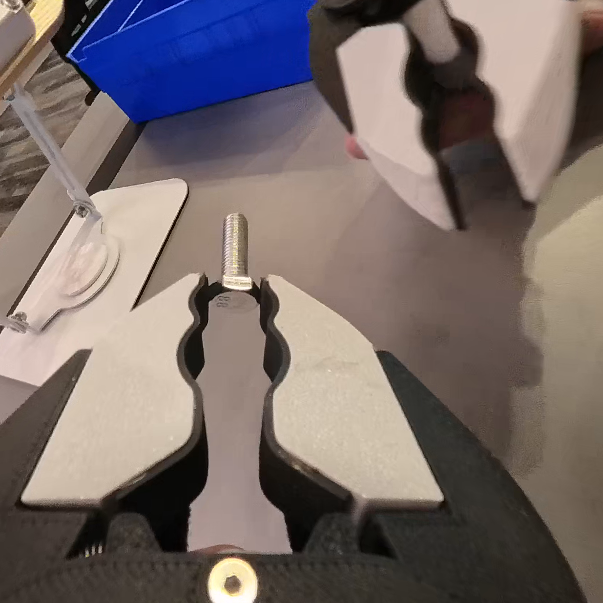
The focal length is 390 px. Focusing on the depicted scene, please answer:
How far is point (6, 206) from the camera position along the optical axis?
252.6 cm

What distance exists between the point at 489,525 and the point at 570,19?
140 millimetres

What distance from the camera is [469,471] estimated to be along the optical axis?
72 mm

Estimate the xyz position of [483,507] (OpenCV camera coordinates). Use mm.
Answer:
(27, 32, 67)

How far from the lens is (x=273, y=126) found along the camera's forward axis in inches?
14.46

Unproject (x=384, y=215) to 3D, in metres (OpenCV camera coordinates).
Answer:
(0.049, -0.055, 0.268)

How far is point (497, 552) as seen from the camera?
6.1cm

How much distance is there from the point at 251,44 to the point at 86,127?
1.138 feet

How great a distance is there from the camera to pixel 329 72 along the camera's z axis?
0.176 m

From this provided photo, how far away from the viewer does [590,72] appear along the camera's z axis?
0.897ft

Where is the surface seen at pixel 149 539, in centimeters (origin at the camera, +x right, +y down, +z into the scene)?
(-2.2, 3.4, 5.3)

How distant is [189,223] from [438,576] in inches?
12.78

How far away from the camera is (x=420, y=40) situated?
18.4 centimetres

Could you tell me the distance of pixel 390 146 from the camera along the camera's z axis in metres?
0.154

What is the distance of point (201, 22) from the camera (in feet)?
1.124
